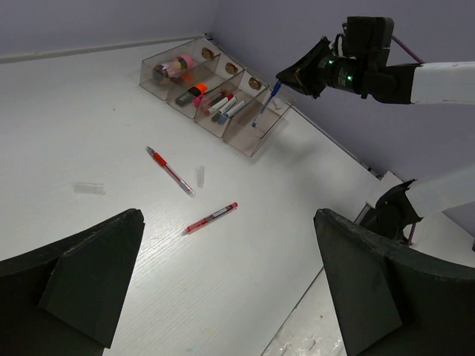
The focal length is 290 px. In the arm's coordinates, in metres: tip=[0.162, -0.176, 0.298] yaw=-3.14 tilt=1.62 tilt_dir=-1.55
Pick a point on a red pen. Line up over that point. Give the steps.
Red pen: at (157, 157)
Spot straight below the gripper: (154, 346)
Gap right in the image: about -0.055 m
Gap up in the image: about 0.307 m
Image right, in the arm's axes = (cos(yaw), sin(yaw)) = (cos(-3.14), sin(-3.14)) = (-1.000, -0.002)
Image up, in the arm's axes = (-sin(yaw), cos(yaw)) = (0.002, -1.000)
Move = gap right * image right + gap up * image up = -0.055 * (-1.000, -0.002) + 0.307 * (0.002, -1.000) = (0.056, -0.307) m
New position = tip + move = (0.162, -0.176) + (0.056, -0.307) = (0.218, -0.483) m
Distance to move = sqrt(0.056^2 + (-0.307)^2) = 0.312 m
Lined up before the move (within 0.02 m)? 0.312 >= 0.02, so no
